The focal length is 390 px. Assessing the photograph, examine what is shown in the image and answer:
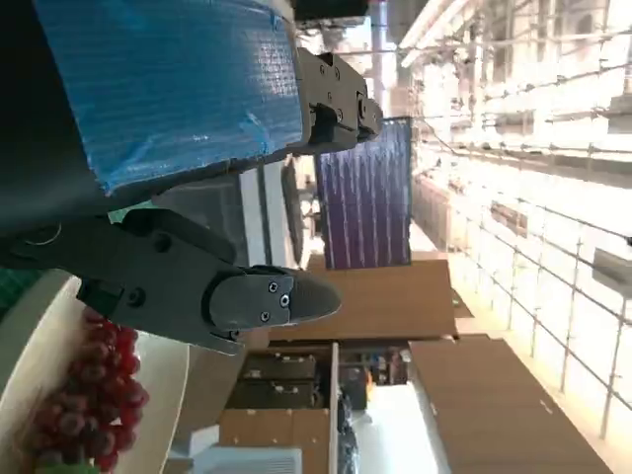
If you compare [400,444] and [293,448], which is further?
[400,444]

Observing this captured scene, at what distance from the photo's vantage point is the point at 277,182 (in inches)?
54.90

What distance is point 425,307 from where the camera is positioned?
3488 millimetres

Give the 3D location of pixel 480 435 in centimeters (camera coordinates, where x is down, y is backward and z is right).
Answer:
(115.5, -225.5, 97.4)

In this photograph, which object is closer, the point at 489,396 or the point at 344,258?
the point at 344,258

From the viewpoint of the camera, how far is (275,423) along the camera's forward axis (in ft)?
7.735

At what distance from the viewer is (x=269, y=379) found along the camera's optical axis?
9.411 feet

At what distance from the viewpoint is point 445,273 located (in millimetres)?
3699

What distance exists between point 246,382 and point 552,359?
8.230 ft

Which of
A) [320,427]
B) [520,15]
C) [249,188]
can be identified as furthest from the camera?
[520,15]

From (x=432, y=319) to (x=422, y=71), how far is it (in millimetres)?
2571

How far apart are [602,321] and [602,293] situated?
0.198 metres

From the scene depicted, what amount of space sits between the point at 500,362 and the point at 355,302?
1.275 m

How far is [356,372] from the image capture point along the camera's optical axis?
3.064 metres

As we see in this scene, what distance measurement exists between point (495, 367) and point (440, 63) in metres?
3.031

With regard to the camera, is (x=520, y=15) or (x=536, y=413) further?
(x=520, y=15)

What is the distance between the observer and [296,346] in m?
3.333

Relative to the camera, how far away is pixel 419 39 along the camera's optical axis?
3888 mm

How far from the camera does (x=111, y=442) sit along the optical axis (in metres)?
0.303

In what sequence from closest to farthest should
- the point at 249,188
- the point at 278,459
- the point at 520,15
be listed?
the point at 278,459 < the point at 249,188 < the point at 520,15

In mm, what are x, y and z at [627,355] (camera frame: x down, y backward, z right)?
(749, -2465, 2011)

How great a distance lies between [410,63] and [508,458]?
3.616m

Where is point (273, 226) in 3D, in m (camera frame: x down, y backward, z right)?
(-0.048, -1.455, -0.156)
